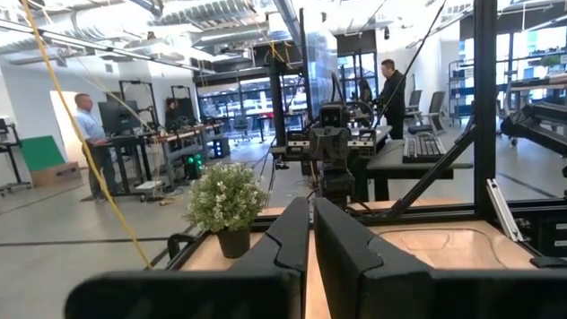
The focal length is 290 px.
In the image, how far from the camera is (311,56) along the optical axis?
1.22 metres

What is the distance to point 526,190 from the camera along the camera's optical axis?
2.59 meters

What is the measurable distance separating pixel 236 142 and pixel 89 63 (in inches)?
101.88

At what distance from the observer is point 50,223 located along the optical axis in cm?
342.2

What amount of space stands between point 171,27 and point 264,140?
2.24 m

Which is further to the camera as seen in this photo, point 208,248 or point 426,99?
point 426,99

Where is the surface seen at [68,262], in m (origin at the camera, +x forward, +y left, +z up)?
(2.417, 1.803, -0.863)

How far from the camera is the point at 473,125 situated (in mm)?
663

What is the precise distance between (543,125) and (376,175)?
48.9cm

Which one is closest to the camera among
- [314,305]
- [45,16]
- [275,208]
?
[314,305]

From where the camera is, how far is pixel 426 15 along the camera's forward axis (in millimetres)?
4424

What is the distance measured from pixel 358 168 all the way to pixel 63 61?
5.19 m

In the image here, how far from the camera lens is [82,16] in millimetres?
3932

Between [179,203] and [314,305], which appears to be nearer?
[314,305]

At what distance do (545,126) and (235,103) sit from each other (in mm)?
4570

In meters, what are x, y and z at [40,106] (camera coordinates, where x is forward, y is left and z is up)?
(4.987, 4.178, 0.917)

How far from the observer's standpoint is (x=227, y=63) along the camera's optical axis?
5113 millimetres

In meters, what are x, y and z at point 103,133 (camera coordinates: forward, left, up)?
(4.034, 2.503, 0.355)

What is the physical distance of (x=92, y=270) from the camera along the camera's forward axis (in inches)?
88.85

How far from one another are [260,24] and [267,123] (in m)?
1.54

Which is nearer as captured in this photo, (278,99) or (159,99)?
(278,99)

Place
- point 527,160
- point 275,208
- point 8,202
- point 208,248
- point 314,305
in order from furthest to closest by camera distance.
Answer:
point 8,202 > point 527,160 > point 275,208 > point 208,248 > point 314,305

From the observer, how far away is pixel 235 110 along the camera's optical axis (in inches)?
196.87
